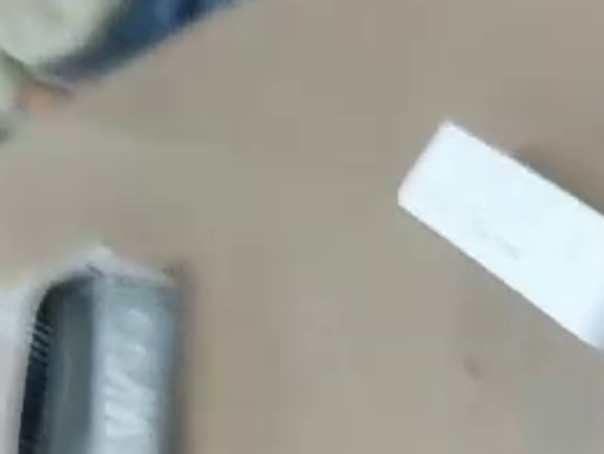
what's the real distance the spot at pixel (207, 346) to the spot at pixel (255, 306)
It's about 0.065 meters.
In this picture, how far from the camera is the spot at pixel (387, 133)?
Somewhere near 0.542 meters.
Tell me whether the spot at pixel (556, 177) is closer to the camera than the spot at pixel (207, 346). (Y/N)
Y
I'm trying to figure out how much farther back the spot at pixel (102, 191) is than the spot at pixel (424, 394). Any idea?
Approximately 0.344 meters.
Guess how far the spot at pixel (528, 443) is from the lens.
The spot at pixel (528, 443) sits about 0.419 meters away.
